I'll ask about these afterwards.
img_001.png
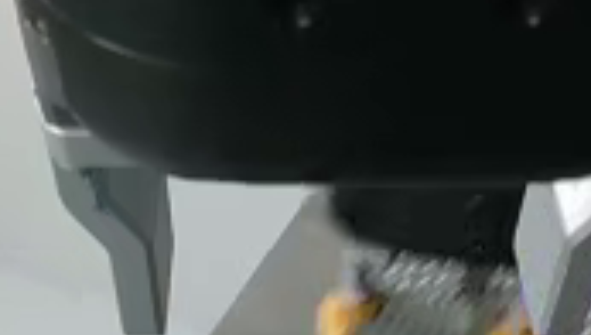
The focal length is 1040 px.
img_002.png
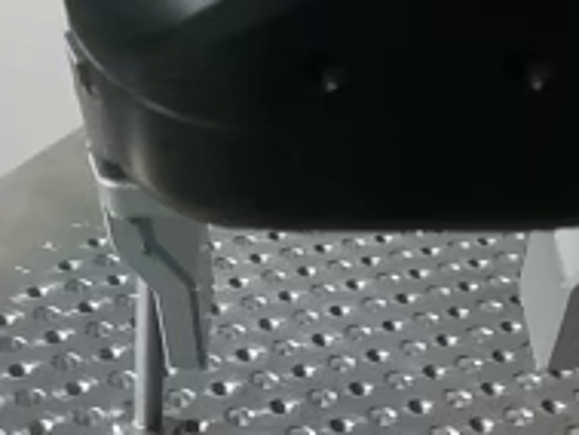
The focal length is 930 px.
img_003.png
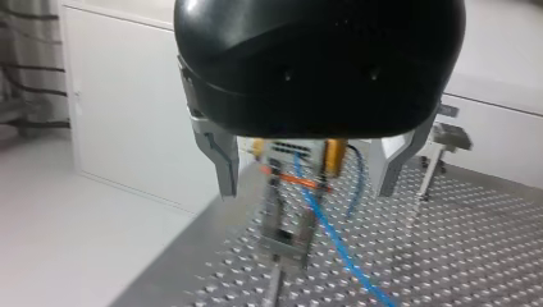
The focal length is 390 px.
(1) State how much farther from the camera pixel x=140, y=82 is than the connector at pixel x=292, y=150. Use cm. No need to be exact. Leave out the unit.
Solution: 116
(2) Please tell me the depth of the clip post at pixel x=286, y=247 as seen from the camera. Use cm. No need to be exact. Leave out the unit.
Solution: 23
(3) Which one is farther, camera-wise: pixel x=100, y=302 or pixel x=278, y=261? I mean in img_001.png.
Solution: pixel x=100, y=302
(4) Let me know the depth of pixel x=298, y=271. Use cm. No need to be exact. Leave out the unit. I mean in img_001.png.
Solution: 62
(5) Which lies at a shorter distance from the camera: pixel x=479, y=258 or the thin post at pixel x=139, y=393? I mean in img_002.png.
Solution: thin post at pixel x=139, y=393
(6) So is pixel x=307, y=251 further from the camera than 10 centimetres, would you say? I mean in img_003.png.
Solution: Yes
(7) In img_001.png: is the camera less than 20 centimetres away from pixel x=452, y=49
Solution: Yes
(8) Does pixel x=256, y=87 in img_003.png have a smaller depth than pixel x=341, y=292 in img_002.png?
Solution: Yes
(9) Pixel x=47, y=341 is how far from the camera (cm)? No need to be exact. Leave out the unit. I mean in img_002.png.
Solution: 31
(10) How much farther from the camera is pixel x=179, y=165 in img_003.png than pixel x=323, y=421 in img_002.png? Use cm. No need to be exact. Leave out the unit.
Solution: 122
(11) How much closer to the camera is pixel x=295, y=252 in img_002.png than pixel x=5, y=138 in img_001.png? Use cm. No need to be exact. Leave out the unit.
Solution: 128
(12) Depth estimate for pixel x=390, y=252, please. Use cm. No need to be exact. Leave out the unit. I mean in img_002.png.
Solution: 38
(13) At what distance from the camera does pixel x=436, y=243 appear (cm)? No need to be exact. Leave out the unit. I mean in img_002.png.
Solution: 39
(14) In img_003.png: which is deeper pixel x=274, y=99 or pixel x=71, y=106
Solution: pixel x=71, y=106
